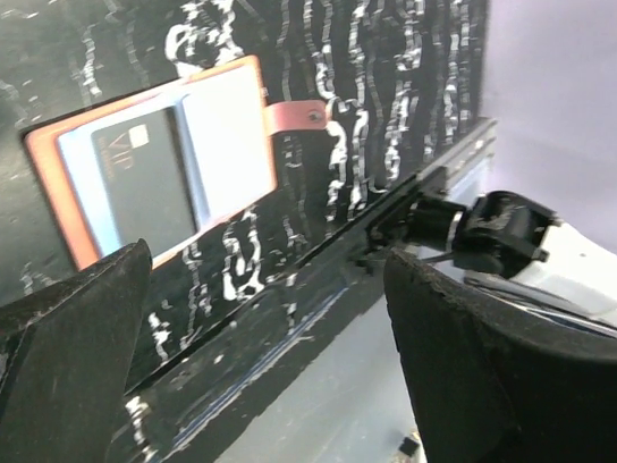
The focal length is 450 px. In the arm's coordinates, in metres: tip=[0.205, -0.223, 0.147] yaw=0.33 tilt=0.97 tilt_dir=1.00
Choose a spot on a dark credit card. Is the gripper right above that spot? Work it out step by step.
Dark credit card: pixel (137, 150)
Where the gripper would land: (85, 177)
Offset right in the image ≈ 0.031 m
Offset up in the image ≈ 0.010 m
Image right, in the arm's axes = (cos(yaw), sin(yaw)) = (cos(0.33), sin(0.33)) = (0.946, 0.324)
Image up, in the arm's axes = (-sin(yaw), cos(yaw)) = (-0.324, 0.946)
Move = offset right · image right + offset up · image up = 0.031 · (0.946, 0.324) + 0.010 · (-0.324, 0.946) = (0.026, 0.020) m
Goal = tip + move = (0.205, -0.223) + (0.026, 0.020) = (0.231, -0.203) m
Distance to move = √(0.026² + 0.020²) = 0.033 m
Lined up (within 0.02 m)? 0.033 ≥ 0.02, so no
